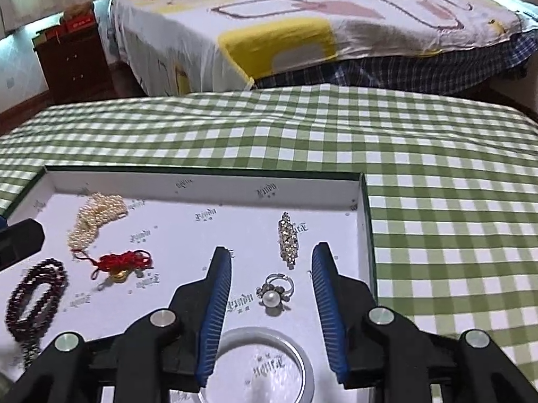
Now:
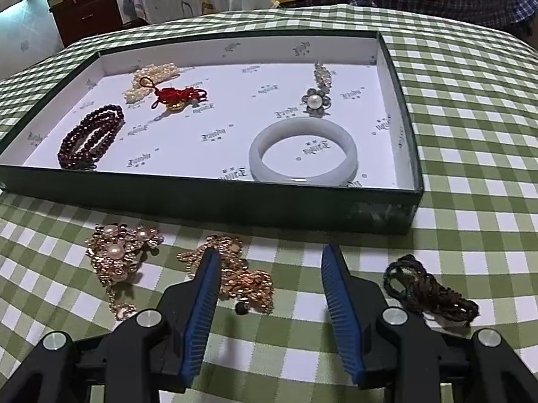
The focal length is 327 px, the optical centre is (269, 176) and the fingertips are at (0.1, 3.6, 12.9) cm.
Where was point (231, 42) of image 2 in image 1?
[183, 178]
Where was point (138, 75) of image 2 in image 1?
[83, 212]
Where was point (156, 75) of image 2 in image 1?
[102, 214]
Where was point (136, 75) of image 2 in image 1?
[81, 209]
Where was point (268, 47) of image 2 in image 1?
[227, 186]
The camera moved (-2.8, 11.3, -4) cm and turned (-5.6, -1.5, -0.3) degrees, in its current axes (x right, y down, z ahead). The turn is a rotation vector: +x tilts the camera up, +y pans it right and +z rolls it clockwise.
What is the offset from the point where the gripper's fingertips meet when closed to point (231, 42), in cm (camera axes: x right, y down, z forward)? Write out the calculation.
Match in image 1: (183, 178)
Lens distortion: too large to triangulate
Depth ≈ 31.6 cm
Right of the camera ≈ -3.9 cm
Down from the camera ≈ -14.0 cm
Offset = (right, down, depth) - fingertips = (-3.9, -14.0, 31.6) - (0.1, 3.6, 12.9) = (-4.0, -17.6, 18.7) cm
Between the fingers? no
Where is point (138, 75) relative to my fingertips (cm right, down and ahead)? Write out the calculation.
Match in image 1: (83, 212)
Lens distortion: too large to triangulate
Depth ≈ 30.6 cm
Right of the camera ≈ -13.4 cm
Down from the camera ≈ -10.5 cm
Offset = (right, down, depth) - fingertips = (-13.4, -10.5, 30.6) - (0.1, 3.6, 12.9) = (-13.5, -14.1, 17.7) cm
Between the fingers? no
